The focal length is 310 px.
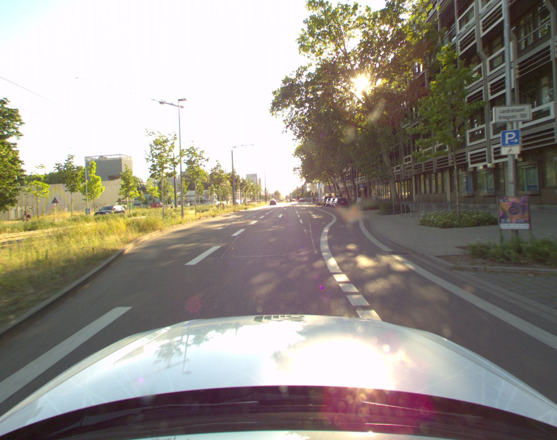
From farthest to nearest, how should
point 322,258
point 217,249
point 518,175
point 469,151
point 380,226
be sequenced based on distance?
point 469,151, point 518,175, point 380,226, point 217,249, point 322,258

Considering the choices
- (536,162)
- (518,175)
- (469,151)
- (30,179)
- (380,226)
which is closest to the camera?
(380,226)

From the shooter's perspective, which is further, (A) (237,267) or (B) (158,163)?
(B) (158,163)

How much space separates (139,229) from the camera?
15059 millimetres

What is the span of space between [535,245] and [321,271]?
4612mm

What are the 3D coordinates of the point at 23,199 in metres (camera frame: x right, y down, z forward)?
(-38.64, -3.14, 46.59)

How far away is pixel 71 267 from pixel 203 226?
1253 cm

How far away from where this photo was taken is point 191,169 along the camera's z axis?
2494 cm

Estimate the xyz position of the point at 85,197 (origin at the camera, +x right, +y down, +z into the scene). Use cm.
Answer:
(-3244, -386, 5176)

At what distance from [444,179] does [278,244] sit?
86.5 ft

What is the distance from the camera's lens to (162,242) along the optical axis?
39.6 ft

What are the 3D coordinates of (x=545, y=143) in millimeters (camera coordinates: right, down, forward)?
(13609, -3885, 15765)

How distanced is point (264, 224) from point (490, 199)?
52.9ft

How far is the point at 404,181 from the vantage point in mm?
41553

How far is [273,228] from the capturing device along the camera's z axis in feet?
54.2

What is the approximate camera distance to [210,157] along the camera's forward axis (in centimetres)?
2615

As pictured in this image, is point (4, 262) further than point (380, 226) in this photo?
No

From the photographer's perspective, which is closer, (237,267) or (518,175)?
(237,267)

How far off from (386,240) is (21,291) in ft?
33.5

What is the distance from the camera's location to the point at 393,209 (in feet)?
78.9

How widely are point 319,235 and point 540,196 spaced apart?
13952 mm

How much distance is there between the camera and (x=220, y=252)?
934 cm

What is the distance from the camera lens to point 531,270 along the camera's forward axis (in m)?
5.91
